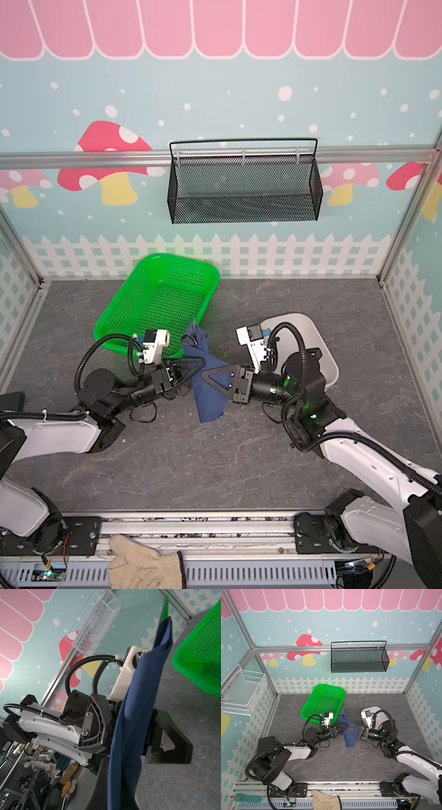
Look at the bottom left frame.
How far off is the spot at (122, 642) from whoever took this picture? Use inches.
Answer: The camera is 26.4in from the spot at (122, 642).
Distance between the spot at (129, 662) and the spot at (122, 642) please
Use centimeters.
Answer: Close to 56.8cm.
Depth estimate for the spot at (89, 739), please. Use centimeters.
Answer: It's 13.5cm away.
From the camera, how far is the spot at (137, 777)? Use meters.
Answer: Its depth is about 0.094m.
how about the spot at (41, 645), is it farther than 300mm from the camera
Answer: Yes
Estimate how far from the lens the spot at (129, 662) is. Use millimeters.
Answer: Looks like 162mm.
